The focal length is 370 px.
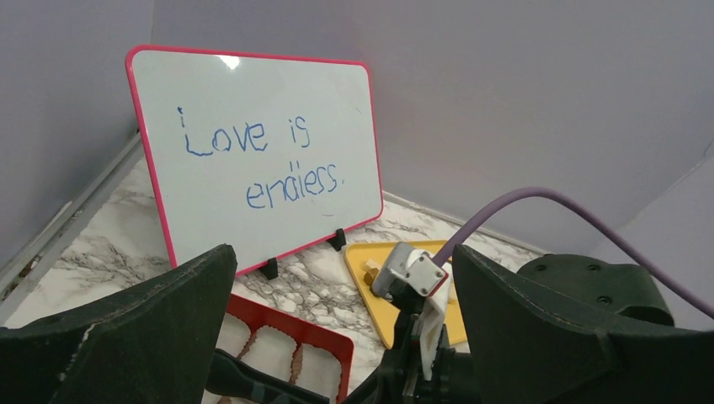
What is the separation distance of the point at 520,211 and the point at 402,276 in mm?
814

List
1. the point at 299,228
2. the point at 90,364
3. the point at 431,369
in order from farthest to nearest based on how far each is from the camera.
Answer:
the point at 299,228 > the point at 431,369 > the point at 90,364

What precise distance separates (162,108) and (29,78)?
128mm

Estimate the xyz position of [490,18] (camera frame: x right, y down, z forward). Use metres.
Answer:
(0.230, -0.333, 0.640)

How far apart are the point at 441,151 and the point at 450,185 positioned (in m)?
0.101

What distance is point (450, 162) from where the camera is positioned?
32.82 inches

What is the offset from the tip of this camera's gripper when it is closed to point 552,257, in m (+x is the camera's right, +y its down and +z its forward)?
(0.124, 0.012, 0.070)

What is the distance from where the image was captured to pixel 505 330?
97mm

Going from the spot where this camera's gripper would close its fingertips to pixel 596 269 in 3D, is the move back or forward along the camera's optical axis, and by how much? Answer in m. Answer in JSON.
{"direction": "forward", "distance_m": 0.050}

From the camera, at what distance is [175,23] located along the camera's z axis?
0.636m

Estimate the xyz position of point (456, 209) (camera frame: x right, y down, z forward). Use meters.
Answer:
(0.245, 0.007, 0.928)

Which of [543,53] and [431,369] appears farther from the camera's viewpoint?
[543,53]

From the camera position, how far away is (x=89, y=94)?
50.5cm

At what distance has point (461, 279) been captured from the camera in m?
0.136

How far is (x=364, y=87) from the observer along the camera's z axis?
2.241ft

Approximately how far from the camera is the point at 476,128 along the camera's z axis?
2.561 feet

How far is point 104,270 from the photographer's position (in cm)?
45.4

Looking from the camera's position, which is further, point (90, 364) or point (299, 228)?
point (299, 228)

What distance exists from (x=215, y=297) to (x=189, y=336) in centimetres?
2.0

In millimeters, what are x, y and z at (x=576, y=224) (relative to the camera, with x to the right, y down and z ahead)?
(578, 48, 969)

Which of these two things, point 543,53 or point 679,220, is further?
point 679,220

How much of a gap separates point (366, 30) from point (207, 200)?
1.355ft

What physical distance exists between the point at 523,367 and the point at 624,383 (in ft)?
0.104

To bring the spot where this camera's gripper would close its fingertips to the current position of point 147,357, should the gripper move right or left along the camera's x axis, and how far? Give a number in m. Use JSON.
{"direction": "left", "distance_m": 0.043}

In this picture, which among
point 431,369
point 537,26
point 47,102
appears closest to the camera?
point 431,369

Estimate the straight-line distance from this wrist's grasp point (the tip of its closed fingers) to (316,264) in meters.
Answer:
0.477

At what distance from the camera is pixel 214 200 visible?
0.475 m
